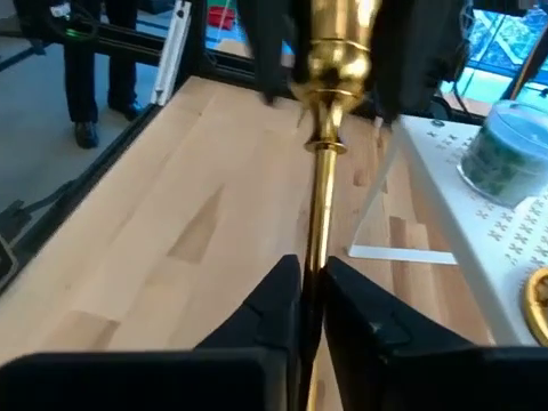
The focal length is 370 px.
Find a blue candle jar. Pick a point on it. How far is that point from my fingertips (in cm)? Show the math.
Where the fingertips would meet: pixel (315, 269), depth ≈ 10.9 cm
Blue candle jar: pixel (528, 143), depth ≈ 19.5 cm
Ahead = object depth − fingertip depth = 19.5 − 10.9 = 8.6 cm
Right of the fingertips ≈ 12.2 cm
Down from the fingertips ≈ -5.2 cm
Straight-line distance = √(ahead² + right² + down²) = √(8.6² + 12.2² + (-5.2)²) = 15.8 cm
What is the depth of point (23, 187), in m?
1.518
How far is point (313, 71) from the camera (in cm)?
9.7
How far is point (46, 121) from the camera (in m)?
1.857
